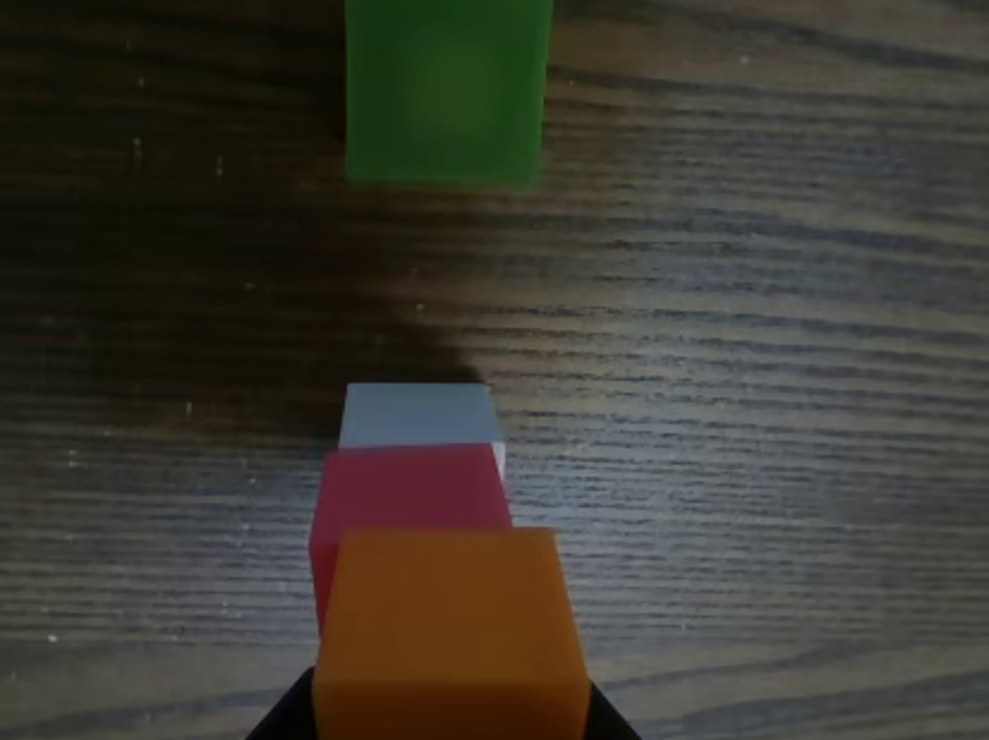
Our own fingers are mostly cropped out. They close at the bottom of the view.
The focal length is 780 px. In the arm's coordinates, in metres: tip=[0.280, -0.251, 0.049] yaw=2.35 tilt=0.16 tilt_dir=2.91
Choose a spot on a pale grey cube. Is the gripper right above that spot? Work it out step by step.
Pale grey cube: pixel (420, 417)
Spot straight below the gripper: (437, 719)
Gap right in the image ~ 0.001 m
Gap up in the image ~ 0.024 m
Image right, in the arm's axes = (cos(yaw), sin(yaw)) = (cos(2.35), sin(2.35)) = (-0.703, 0.711)
Image up, in the arm's axes = (-sin(yaw), cos(yaw)) = (-0.711, -0.703)
Move = gap right * image right + gap up * image up = 0.001 * (-0.703, 0.711) + 0.024 * (-0.711, -0.703) = (-0.018, -0.016) m
Goal = tip + move = (0.280, -0.251) + (-0.018, -0.016) = (0.262, -0.267) m
Length of the move = sqrt((-0.018)**2 + (-0.016)**2) = 0.024 m
Lined up (within 0.02 m)? 0.024 >= 0.02, so no
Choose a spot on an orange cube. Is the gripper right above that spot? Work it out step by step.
Orange cube: pixel (451, 683)
Spot straight below the gripper: (437, 719)
Gap right in the image ~ 0.001 m
Gap up in the image ~ 0.019 m
Image right, in the arm's axes = (cos(yaw), sin(yaw)) = (cos(2.35), sin(2.35)) = (-0.703, 0.711)
Image up, in the arm's axes = (-sin(yaw), cos(yaw)) = (-0.711, -0.703)
Move = gap right * image right + gap up * image up = 0.001 * (-0.703, 0.711) + 0.019 * (-0.711, -0.703) = (-0.014, -0.013) m
Goal = tip + move = (0.280, -0.251) + (-0.014, -0.013) = (0.266, -0.264) m
Length of the move = sqrt((-0.014)**2 + (-0.013)**2) = 0.019 m
Lined up (within 0.02 m)? 0.019 < 0.02, so yes
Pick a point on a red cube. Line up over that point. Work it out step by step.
Red cube: pixel (403, 499)
Spot straight below the gripper: (437, 719)
Gap right in the image ~ -0.003 m
Gap up in the image ~ 0.021 m
Image right, in the arm's axes = (cos(yaw), sin(yaw)) = (cos(2.35), sin(2.35)) = (-0.703, 0.711)
Image up, in the arm's axes = (-sin(yaw), cos(yaw)) = (-0.711, -0.703)
Move = gap right * image right + gap up * image up = -0.003 * (-0.703, 0.711) + 0.021 * (-0.711, -0.703) = (-0.013, -0.017) m
Goal = tip + move = (0.280, -0.251) + (-0.013, -0.017) = (0.267, -0.268) m
Length of the move = sqrt((-0.013)**2 + (-0.017)**2) = 0.021 m
Lined up to begin with (within 0.02 m)? 0.021 >= 0.02, so no
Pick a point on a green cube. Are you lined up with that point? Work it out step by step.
Green cube: pixel (451, 87)
Spot straight below the gripper: (437, 719)
Gap right in the image ~ 0.005 m
Gap up in the image ~ 0.074 m
Image right, in the arm's axes = (cos(yaw), sin(yaw)) = (cos(2.35), sin(2.35)) = (-0.703, 0.711)
Image up, in the arm's axes = (-sin(yaw), cos(yaw)) = (-0.711, -0.703)
Move = gap right * image right + gap up * image up = 0.005 * (-0.703, 0.711) + 0.074 * (-0.711, -0.703) = (-0.056, -0.048) m
Goal = tip + move = (0.280, -0.251) + (-0.056, -0.048) = (0.224, -0.299) m
Length of the move = sqrt((-0.056)**2 + (-0.048)**2) = 0.074 m
Lined up (within 0.02 m)? 0.074 >= 0.02, so no
